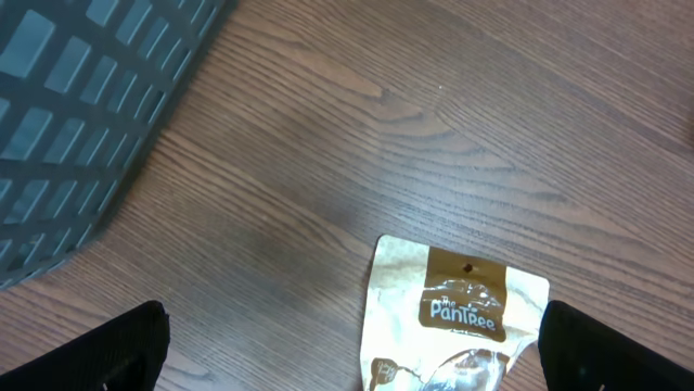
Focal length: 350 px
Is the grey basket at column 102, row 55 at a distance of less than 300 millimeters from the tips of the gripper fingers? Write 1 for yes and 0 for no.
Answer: 1
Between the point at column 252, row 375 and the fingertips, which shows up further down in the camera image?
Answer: the point at column 252, row 375
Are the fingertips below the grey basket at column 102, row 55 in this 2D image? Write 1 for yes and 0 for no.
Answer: 1
